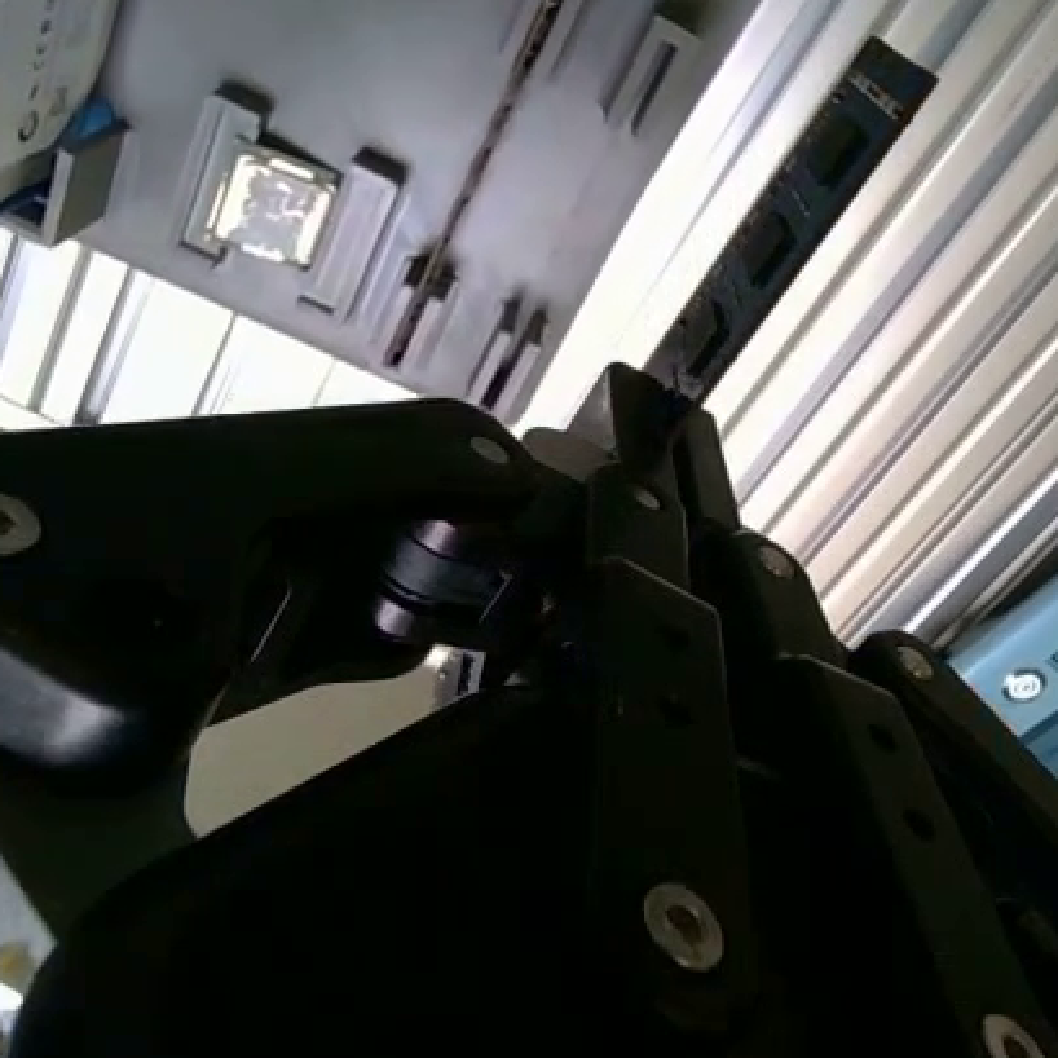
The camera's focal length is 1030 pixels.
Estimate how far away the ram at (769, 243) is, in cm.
14.0
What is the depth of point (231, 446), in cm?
9.1
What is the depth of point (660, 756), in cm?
7.6
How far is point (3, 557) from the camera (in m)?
0.07
